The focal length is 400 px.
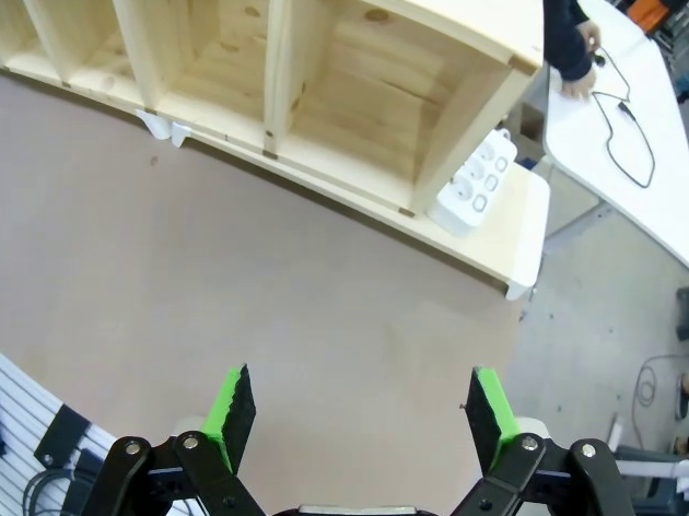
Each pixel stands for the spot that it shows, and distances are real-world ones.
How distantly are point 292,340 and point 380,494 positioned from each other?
230mm

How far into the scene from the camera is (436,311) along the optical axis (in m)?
0.536

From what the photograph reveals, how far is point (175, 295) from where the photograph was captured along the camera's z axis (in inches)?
18.62

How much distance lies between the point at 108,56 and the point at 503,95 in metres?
0.574

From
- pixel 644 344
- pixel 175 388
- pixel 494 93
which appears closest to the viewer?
pixel 494 93

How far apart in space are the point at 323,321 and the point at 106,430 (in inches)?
12.47

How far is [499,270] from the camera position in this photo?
0.512 m

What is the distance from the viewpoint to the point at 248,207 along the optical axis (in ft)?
1.741

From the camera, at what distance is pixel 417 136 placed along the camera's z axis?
0.538 meters

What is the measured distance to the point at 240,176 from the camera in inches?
21.36

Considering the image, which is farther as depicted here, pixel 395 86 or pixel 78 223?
pixel 395 86

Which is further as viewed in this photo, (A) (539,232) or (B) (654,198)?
(B) (654,198)

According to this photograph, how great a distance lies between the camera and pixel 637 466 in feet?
3.571

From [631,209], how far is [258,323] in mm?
803

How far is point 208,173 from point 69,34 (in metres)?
0.320

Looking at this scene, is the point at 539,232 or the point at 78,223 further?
the point at 539,232

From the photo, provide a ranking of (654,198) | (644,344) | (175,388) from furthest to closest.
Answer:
(644,344) → (654,198) → (175,388)

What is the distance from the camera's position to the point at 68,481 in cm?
45.4

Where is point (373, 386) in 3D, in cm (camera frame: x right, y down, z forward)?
(3.7, 16.3, 48.5)

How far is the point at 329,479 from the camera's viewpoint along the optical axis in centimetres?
43.6

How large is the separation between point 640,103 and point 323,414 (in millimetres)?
1233

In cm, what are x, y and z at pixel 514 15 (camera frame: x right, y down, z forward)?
(14.2, -20.3, 26.7)

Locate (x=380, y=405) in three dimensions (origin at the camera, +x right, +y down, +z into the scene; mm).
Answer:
(45, 187, 479)
